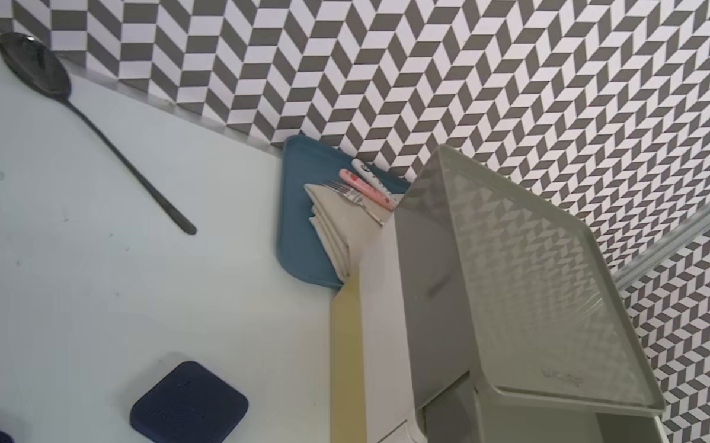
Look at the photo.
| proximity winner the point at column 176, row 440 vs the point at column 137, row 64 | point at column 176, row 440 |
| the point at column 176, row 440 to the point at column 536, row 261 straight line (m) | 0.294 |
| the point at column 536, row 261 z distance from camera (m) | 0.300 |
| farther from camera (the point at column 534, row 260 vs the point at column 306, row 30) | point at column 306, row 30 |
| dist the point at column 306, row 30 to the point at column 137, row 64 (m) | 0.175 |
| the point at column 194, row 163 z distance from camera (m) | 0.488 |
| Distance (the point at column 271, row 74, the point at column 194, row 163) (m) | 0.126 |
